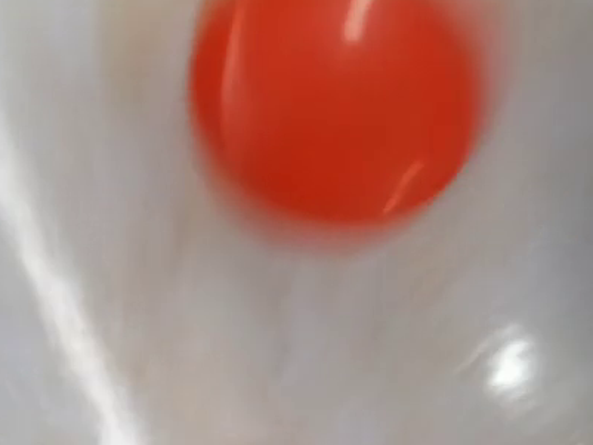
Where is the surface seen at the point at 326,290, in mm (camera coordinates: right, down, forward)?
(5, 12, 136)

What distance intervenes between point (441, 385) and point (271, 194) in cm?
5.4

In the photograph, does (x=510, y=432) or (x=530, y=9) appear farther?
(x=510, y=432)

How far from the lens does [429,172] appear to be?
0.123 m

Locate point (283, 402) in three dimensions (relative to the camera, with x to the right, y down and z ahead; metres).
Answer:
(-0.003, 0.035, 0.143)

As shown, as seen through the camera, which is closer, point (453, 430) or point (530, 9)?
point (530, 9)

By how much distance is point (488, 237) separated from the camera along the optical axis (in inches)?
5.31

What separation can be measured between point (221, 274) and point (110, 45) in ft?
0.144

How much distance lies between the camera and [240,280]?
134 millimetres

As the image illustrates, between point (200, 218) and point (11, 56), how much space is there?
42 millimetres

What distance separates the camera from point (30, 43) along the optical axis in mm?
116

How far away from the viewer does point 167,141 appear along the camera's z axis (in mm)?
124

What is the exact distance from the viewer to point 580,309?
5.58 inches

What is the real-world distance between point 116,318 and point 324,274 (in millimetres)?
39

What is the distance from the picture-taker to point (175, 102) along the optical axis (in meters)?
0.122

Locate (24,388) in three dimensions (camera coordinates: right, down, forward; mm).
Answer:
(-52, 32, 138)

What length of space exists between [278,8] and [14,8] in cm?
4.2

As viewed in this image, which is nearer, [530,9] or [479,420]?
[530,9]

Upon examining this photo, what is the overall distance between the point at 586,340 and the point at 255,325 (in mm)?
66

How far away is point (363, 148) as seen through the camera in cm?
12.0

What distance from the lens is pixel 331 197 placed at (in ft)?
0.403
